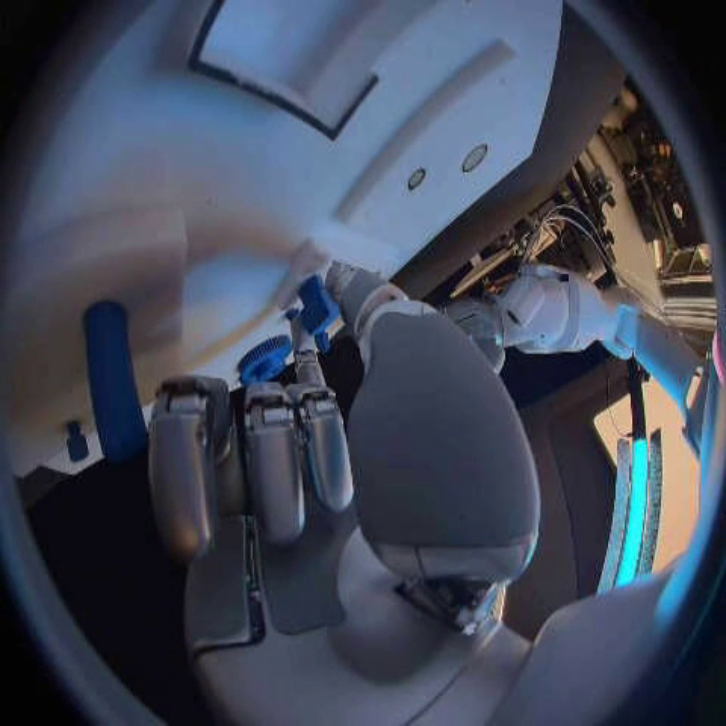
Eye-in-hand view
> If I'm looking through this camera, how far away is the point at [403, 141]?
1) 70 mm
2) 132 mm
1
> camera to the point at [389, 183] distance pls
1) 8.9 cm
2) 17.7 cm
1
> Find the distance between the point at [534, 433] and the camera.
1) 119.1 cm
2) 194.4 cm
2
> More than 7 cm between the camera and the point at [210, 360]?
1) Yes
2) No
1
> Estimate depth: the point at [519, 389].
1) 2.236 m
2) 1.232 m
1
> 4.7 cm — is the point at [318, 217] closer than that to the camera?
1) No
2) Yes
1
